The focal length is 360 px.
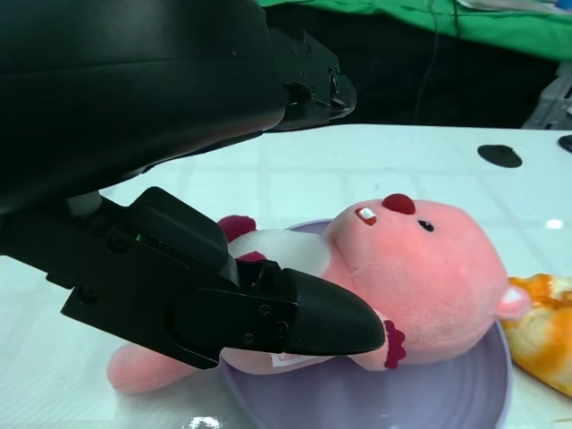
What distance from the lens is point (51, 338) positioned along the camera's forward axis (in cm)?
24.5

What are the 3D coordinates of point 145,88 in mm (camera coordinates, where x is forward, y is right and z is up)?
(63, -26, 23)

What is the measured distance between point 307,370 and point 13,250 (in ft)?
0.643

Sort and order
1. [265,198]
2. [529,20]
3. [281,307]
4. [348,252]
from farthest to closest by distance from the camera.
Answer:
[529,20], [265,198], [348,252], [281,307]

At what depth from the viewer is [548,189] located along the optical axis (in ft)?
1.390

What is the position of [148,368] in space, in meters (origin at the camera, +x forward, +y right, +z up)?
(0.200, -0.081, -0.088)

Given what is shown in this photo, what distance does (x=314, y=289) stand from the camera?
4.35 inches

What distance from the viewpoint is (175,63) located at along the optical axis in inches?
2.61

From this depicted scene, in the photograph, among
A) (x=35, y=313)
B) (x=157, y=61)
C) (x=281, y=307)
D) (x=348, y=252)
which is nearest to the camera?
(x=157, y=61)

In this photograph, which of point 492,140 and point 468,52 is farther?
point 468,52

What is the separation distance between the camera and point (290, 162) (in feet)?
1.421

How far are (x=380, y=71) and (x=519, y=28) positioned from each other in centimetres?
26.9

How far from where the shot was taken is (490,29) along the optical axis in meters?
0.675

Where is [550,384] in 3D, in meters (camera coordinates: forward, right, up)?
(0.238, 0.176, -0.116)

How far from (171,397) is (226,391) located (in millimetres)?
35

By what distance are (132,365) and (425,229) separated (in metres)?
0.185

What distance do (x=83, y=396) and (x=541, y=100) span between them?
0.919 metres

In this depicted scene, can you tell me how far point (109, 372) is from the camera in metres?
0.212

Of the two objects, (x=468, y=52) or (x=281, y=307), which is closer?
(x=281, y=307)

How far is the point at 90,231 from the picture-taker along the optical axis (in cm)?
8.4

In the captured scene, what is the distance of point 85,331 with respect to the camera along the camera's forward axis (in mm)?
250

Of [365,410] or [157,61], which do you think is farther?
[365,410]

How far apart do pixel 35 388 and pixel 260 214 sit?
0.218m
